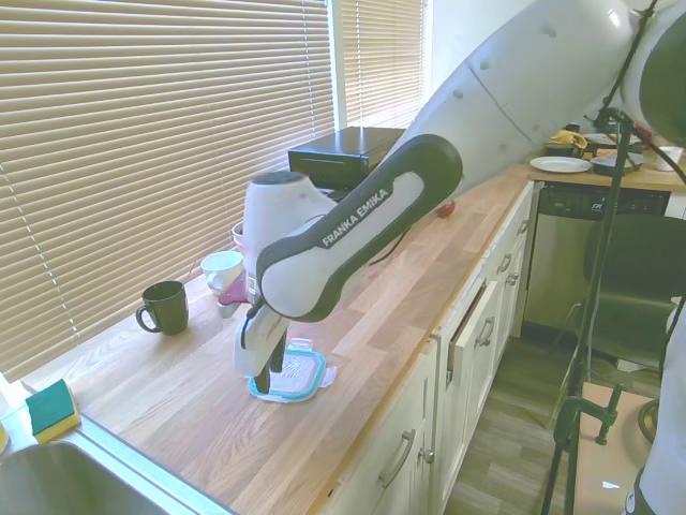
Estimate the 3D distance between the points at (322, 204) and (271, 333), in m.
0.20
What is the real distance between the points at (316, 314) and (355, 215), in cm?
12.1
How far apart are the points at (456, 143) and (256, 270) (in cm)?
30.9
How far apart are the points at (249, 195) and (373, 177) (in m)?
0.20
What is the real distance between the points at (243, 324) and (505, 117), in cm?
38.7
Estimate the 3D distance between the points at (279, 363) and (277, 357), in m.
0.01
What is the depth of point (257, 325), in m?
0.55
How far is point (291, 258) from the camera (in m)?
0.43
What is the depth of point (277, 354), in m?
0.70
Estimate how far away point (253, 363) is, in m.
0.56
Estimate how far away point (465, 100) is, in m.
0.37
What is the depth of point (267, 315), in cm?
56.9
